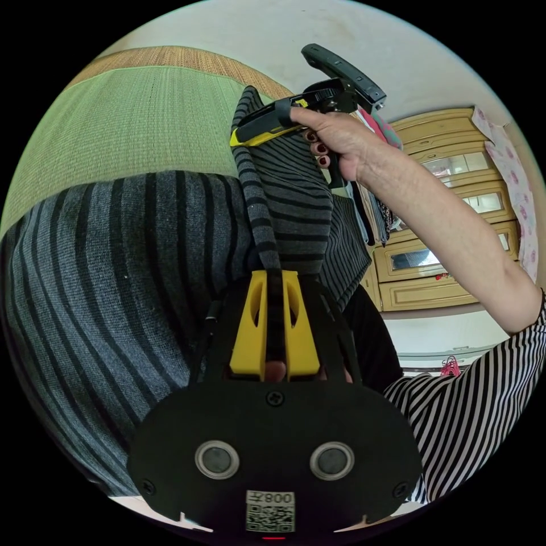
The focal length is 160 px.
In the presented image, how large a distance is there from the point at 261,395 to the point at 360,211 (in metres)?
0.779

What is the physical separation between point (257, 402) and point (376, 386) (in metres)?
0.455

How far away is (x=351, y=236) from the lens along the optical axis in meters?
0.476

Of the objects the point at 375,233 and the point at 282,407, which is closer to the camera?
the point at 282,407

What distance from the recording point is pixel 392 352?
36.1 cm

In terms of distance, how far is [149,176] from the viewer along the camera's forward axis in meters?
0.088

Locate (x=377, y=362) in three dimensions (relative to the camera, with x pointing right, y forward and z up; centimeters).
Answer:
(28.5, 35.0, -23.3)

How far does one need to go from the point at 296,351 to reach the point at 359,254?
0.519 metres

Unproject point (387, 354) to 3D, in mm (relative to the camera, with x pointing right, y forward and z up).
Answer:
(322, 357, -218)

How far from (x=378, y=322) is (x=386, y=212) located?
0.509 meters

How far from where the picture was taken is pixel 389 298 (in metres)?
1.479

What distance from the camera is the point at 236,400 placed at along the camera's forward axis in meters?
0.046

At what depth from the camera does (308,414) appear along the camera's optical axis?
1.64 inches

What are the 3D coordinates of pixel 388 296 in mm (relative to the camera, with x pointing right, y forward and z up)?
(1247, 1480, -201)

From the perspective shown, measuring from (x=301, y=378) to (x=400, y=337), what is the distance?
2.063 metres

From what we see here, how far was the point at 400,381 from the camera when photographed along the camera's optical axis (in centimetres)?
28.8

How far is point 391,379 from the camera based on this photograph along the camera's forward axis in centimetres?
31.8

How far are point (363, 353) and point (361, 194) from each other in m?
0.628

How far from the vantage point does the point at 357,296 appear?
0.449m

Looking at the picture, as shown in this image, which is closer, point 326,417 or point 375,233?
point 326,417
